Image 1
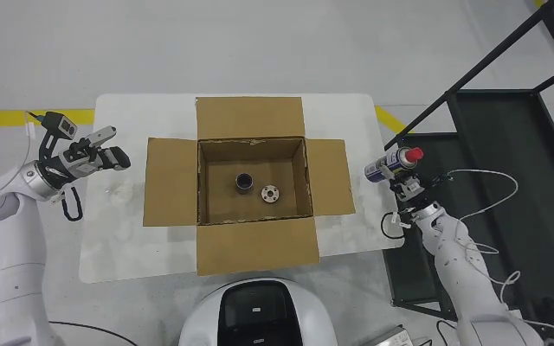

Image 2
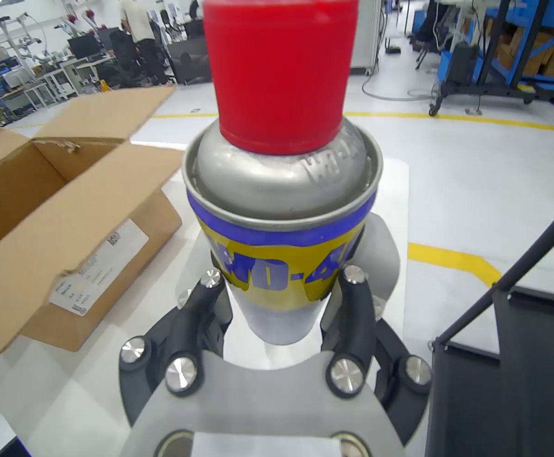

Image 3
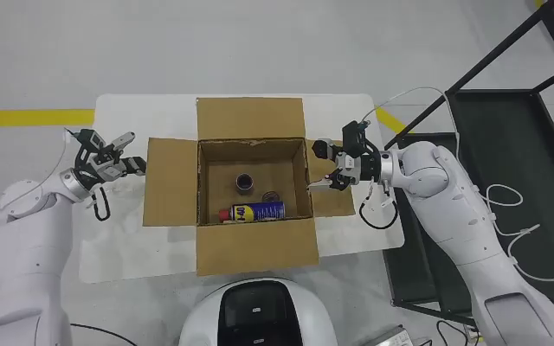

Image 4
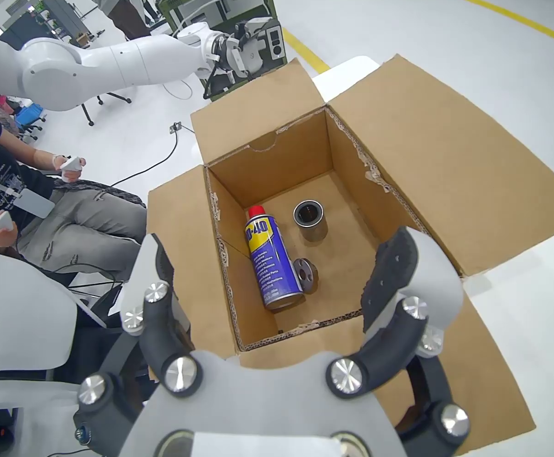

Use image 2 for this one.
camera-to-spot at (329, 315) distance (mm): 93
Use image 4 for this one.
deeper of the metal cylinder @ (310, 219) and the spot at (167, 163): spot at (167, 163)
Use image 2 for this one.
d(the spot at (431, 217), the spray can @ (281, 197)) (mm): 1300
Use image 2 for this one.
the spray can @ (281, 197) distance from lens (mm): 61
